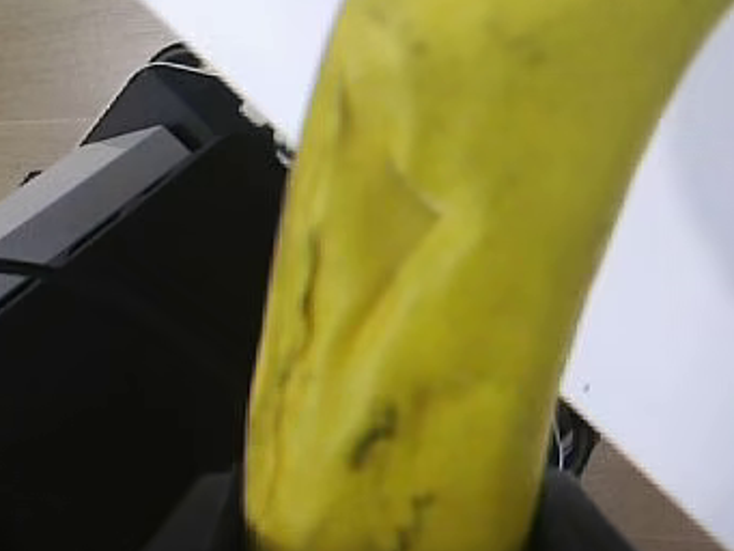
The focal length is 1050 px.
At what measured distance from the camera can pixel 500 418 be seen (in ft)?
0.304

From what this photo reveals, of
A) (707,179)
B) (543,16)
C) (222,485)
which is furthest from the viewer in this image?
(707,179)

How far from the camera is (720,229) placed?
0.775 ft

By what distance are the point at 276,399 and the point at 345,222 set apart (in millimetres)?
18

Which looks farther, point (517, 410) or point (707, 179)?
point (707, 179)

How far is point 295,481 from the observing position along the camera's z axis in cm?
9.5

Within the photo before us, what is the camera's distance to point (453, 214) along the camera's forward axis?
3.46 inches

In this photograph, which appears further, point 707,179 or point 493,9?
point 707,179

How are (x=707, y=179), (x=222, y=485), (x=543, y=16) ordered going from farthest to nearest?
(x=707, y=179)
(x=222, y=485)
(x=543, y=16)

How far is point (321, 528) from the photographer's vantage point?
0.095 m

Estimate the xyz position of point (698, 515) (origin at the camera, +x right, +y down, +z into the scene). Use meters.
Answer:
(0.079, 0.058, 0.250)

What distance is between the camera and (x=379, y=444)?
0.301ft

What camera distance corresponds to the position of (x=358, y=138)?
8.9cm

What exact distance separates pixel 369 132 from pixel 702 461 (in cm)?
18.6

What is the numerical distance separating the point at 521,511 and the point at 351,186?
3.7cm

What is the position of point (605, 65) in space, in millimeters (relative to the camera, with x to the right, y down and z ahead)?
(19, -17, 86)

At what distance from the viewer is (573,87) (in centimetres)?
8.6

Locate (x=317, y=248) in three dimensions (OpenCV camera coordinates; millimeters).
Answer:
(-4, -2, 92)

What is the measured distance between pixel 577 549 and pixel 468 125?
40 millimetres

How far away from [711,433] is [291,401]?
0.580 feet

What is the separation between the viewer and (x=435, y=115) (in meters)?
0.086
